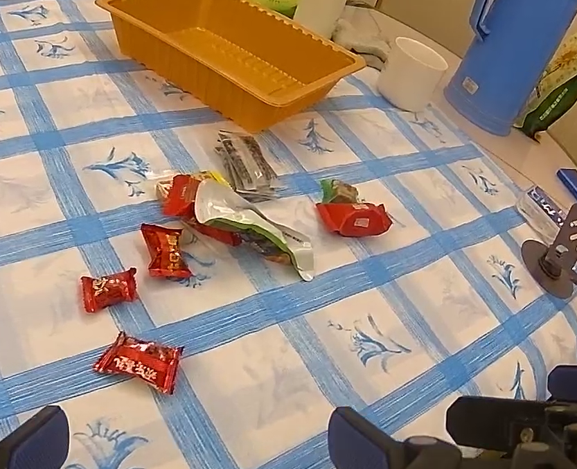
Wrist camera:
Which of these is closer to the viewer: pixel [525, 283] or pixel [447, 140]? Pixel [525, 283]
If you measured straight from pixel [1, 310] to pixel [530, 359] with a ruler, what would you get? In millimetres, please. 480 millimetres
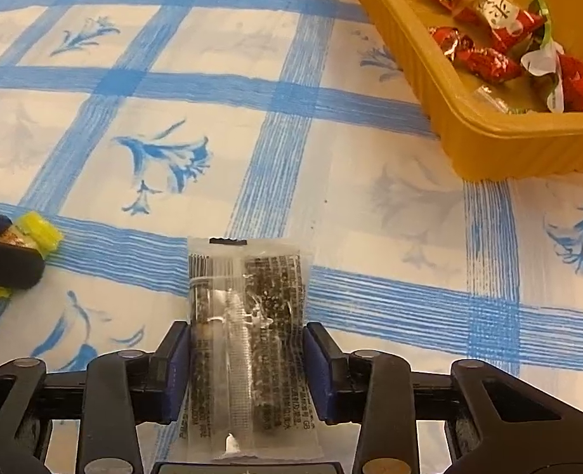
Which of these is closer to the viewer: pixel [387, 333] or pixel [531, 400]? Pixel [531, 400]
If you measured straight from pixel [531, 400] to pixel [268, 256] with a ruler, what would you get? In millimetres, please. 101 millimetres
